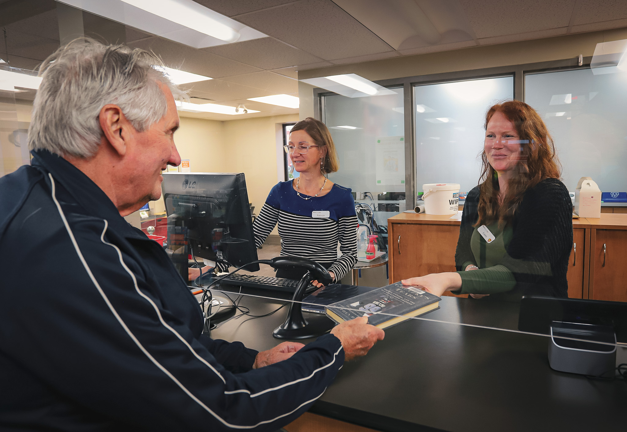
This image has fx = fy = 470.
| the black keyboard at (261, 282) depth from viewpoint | 163.8 centimetres |
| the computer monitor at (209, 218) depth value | 150.8 centimetres |
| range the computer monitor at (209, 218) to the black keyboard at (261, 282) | 30.2 centimetres |
